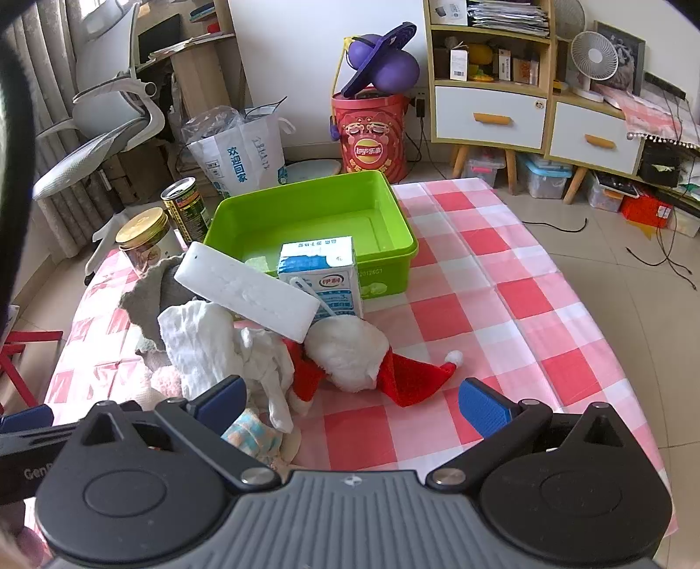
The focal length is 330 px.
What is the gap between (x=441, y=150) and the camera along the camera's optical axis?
1.173m

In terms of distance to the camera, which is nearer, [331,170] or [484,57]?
[484,57]

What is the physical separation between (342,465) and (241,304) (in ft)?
0.505

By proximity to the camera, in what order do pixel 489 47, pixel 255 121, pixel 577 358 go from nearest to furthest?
pixel 577 358 < pixel 489 47 < pixel 255 121

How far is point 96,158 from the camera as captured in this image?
737 millimetres

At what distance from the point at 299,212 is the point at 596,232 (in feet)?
3.301

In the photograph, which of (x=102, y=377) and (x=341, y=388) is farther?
(x=102, y=377)

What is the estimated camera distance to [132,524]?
3.5cm

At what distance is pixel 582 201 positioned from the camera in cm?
99.6

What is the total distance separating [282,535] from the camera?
0.134 feet

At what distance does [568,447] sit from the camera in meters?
0.058

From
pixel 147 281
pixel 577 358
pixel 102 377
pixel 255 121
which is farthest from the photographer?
pixel 255 121

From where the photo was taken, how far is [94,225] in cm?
125.0

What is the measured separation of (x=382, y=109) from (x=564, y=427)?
1.117 meters

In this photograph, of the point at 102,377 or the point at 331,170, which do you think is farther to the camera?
the point at 331,170

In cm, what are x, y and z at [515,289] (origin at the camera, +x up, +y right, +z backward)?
(1.7, 19.3, -35.5)

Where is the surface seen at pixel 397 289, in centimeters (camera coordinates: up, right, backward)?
(1.6, 5.1, -36.7)

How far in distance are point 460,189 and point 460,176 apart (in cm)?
64.0

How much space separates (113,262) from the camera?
0.523m

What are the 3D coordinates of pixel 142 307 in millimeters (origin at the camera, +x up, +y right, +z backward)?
(-2, -169, -223)

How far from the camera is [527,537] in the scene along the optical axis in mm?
36

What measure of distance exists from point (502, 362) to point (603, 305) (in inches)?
26.03

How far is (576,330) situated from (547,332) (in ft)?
0.132
